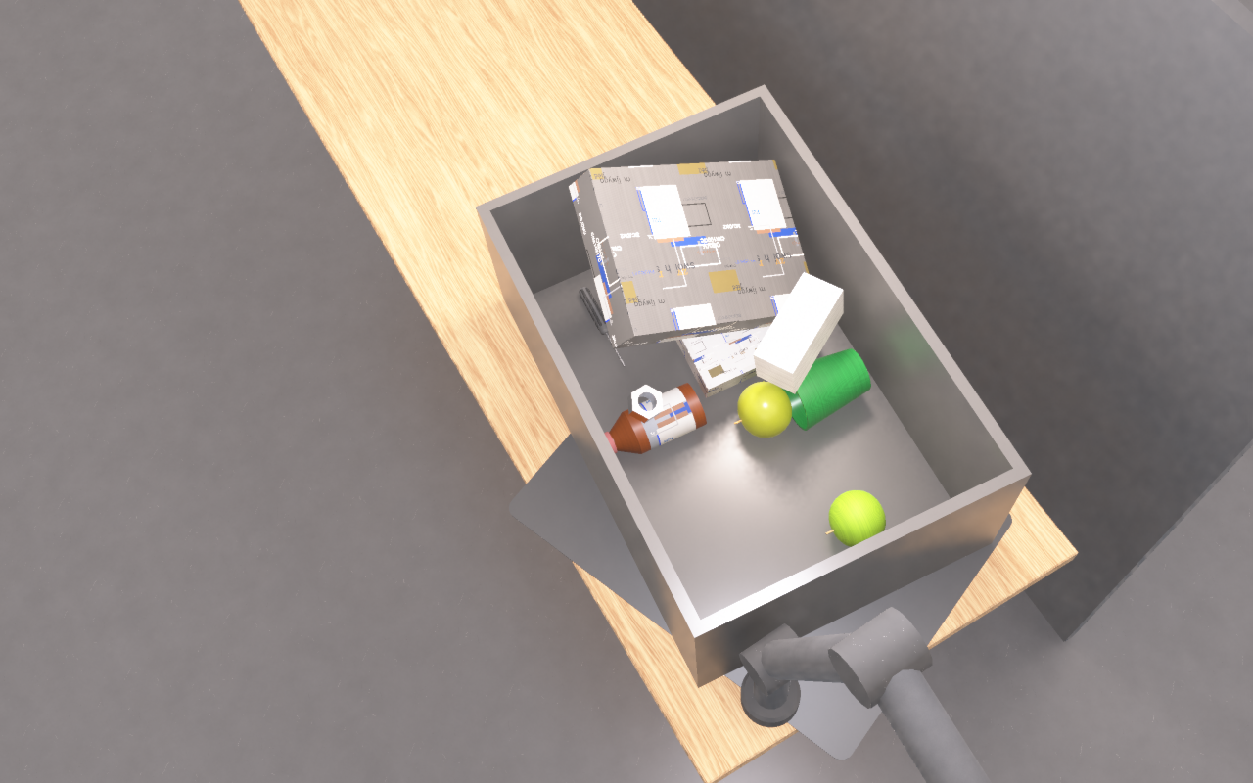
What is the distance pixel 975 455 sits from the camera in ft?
4.588

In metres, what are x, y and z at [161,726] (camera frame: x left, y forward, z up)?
(0.859, 2.279, -0.619)

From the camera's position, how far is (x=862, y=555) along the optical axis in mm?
1283

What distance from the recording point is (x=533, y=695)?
2.257m

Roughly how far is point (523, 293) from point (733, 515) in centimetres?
38.3

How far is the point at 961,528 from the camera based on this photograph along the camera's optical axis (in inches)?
54.07

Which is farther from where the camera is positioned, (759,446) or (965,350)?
(965,350)

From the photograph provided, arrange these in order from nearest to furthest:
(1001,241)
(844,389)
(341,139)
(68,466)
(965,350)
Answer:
(844,389) → (1001,241) → (341,139) → (965,350) → (68,466)

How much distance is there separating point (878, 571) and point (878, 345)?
0.312 meters

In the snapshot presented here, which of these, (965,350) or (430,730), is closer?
(965,350)

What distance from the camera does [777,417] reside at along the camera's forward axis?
153.4cm

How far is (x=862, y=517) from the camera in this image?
145.8cm

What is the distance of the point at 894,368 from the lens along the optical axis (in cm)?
152.5

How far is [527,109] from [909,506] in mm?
826

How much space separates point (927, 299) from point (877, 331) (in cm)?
54.8

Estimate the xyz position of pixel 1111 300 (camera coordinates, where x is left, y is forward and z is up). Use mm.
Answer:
(-611, 1557, 114)

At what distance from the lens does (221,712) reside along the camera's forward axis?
2.283 m
